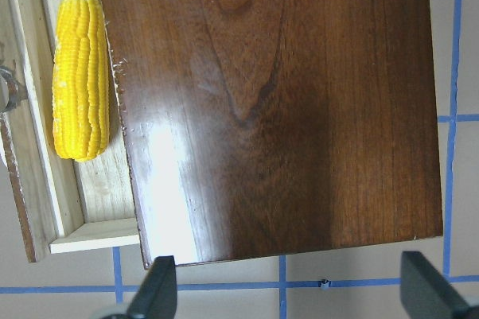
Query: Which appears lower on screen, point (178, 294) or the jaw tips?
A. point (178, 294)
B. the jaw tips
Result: A
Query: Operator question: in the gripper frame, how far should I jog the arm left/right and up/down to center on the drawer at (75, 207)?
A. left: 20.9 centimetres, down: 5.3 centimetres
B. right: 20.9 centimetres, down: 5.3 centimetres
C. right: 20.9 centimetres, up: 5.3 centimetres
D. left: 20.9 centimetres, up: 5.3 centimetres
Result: A
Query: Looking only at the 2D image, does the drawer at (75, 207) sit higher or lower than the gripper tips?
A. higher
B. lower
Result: A
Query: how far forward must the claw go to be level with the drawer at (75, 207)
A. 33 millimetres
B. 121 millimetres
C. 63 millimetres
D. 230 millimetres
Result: D
